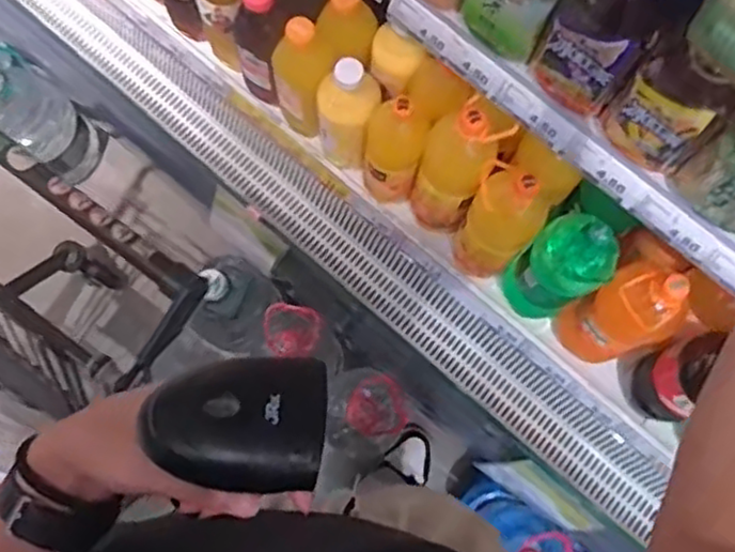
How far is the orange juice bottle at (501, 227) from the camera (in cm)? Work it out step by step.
Edges: (529, 172), (475, 276)
Physical span ≈ 16.2 cm
Span in the image = √((529 - 475)² + (276 - 172)²) = 117 px
Focal length ≈ 740 px
Distance = focal length × physical span / span in the image = 740 × 16.2 / 117 = 102.5 cm
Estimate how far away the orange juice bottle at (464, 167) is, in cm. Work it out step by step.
Edges: (491, 104), (417, 220)
Physical span ≈ 19.5 cm
Span in the image = √((491 - 417)² + (220 - 104)²) = 138 px
Distance = focal length × physical span / span in the image = 740 × 19.5 / 138 = 104.6 cm
